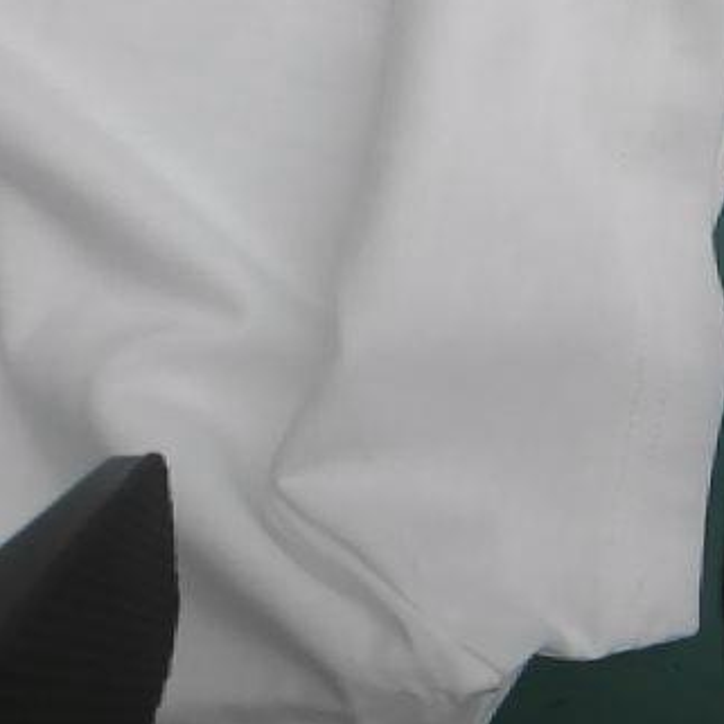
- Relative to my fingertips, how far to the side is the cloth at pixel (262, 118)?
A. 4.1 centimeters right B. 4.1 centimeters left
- B.
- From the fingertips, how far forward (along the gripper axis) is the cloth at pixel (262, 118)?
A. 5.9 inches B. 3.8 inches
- A.
